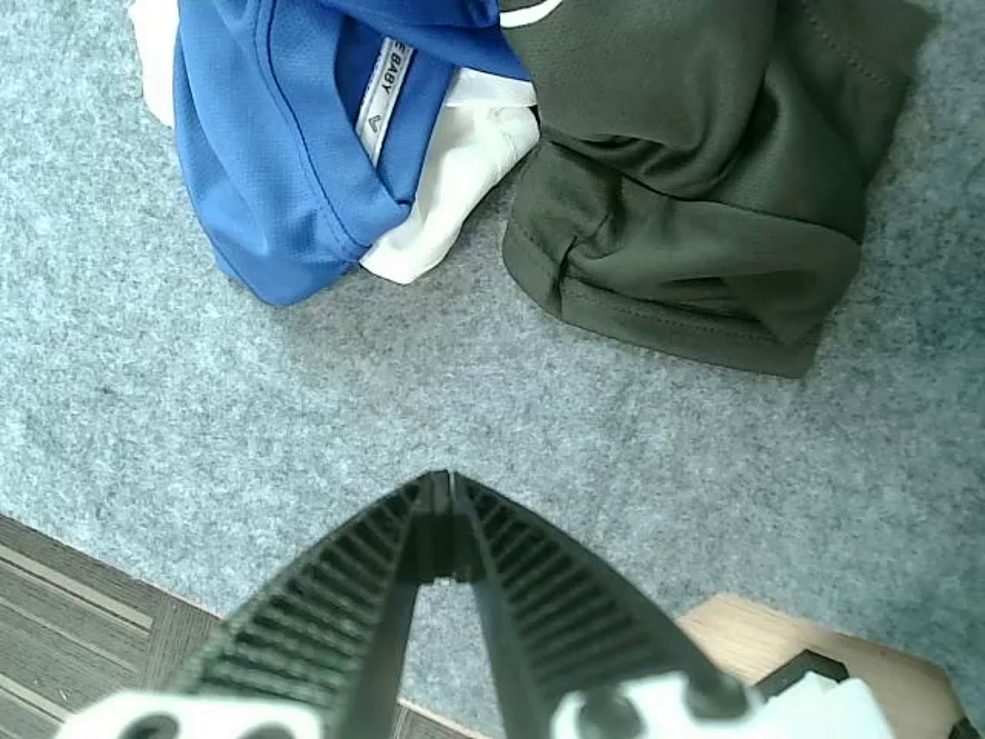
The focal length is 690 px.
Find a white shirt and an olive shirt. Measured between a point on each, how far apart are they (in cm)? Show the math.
White shirt: at (448, 193), depth ≈ 23.5 cm
Olive shirt: at (710, 170), depth ≈ 20.6 cm
Offset across the image ≈ 7.9 cm
Depth offset = 23.5 − 20.6 = 2.9 cm
Total distance = √(offset across the image² + depth offset²) = √(7.9² + 2.9²) = 8.4 cm
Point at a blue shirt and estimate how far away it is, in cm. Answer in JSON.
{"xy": [294, 139], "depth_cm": 22.2}
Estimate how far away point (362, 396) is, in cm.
27.3
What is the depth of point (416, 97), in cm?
22.4
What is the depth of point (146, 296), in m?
0.295
